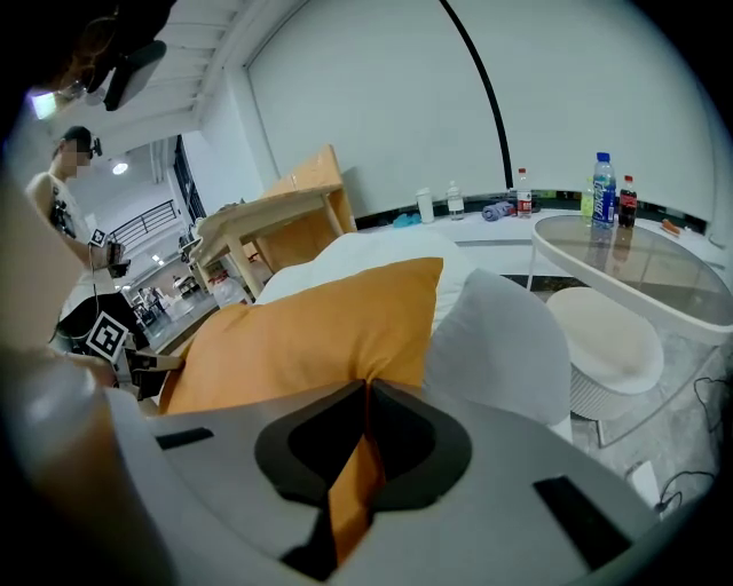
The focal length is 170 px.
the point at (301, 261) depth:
149.2cm
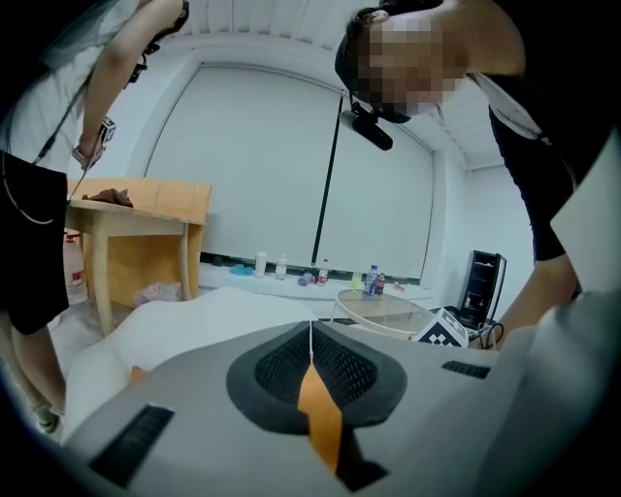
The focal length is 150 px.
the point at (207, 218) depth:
104.0cm
